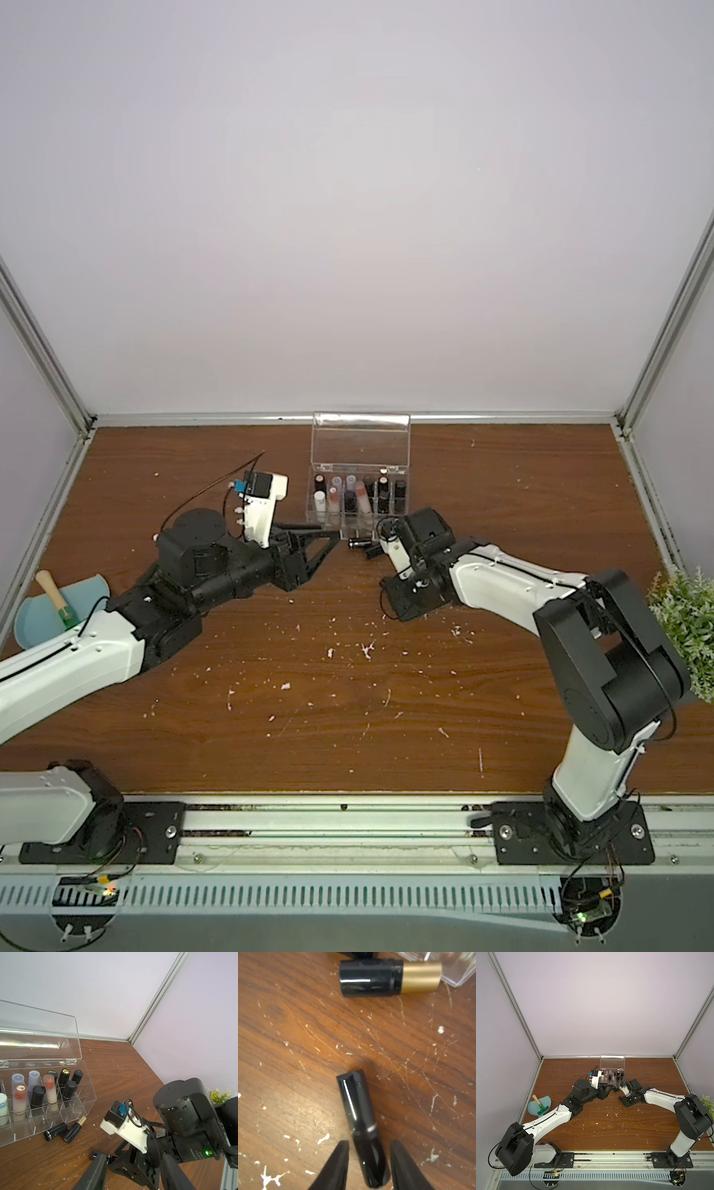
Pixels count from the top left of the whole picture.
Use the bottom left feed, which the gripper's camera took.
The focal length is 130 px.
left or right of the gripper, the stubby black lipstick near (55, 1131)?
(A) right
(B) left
(B) left
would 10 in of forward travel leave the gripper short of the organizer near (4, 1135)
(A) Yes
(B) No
(B) No
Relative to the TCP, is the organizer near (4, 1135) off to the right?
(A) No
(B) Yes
(A) No
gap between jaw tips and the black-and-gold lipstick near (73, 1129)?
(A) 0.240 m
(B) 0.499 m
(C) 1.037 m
(A) 0.240 m
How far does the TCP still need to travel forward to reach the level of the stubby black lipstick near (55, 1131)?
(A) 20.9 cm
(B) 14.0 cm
(B) 14.0 cm
